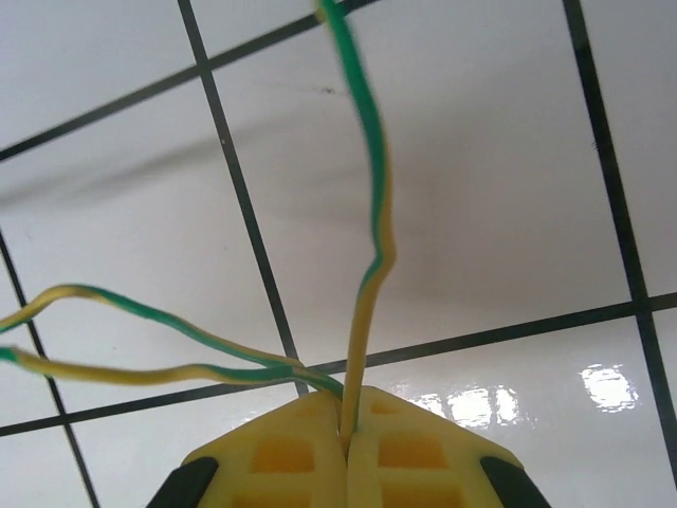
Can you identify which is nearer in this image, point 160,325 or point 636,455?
point 636,455

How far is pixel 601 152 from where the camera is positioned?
0.106 m

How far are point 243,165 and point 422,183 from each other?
2.14 inches

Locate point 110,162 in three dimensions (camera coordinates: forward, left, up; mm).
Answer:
(139, 76, 32)

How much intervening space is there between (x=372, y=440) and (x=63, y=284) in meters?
0.135

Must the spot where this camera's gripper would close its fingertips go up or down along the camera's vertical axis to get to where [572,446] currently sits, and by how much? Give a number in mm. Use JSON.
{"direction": "down", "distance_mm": 20}

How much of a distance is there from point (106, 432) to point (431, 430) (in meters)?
0.140

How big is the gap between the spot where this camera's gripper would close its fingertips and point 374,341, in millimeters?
37

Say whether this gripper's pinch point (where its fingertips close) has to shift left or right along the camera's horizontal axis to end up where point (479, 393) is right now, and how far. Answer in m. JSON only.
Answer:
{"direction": "right", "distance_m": 0.040}

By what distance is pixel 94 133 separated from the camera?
13.9cm

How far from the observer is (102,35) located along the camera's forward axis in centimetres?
13.2

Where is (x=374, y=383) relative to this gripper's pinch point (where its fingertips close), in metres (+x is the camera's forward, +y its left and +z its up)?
(0.036, -0.009, -0.004)

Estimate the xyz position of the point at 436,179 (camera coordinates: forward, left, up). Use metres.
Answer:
(0.116, -0.027, 0.022)

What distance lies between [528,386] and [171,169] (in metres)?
0.127

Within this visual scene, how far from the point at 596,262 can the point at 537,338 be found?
1.00 inches

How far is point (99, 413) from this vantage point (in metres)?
0.156

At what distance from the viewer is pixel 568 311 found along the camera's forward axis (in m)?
0.114

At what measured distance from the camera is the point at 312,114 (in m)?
0.121

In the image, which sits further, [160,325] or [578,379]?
[160,325]

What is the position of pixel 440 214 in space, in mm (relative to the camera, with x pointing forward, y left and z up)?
(118, -29, 12)

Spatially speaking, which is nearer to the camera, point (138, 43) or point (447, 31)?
point (447, 31)

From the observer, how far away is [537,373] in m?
0.118

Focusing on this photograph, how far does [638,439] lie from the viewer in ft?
0.376

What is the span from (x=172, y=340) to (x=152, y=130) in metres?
0.070

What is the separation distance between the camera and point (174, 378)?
14.6 centimetres
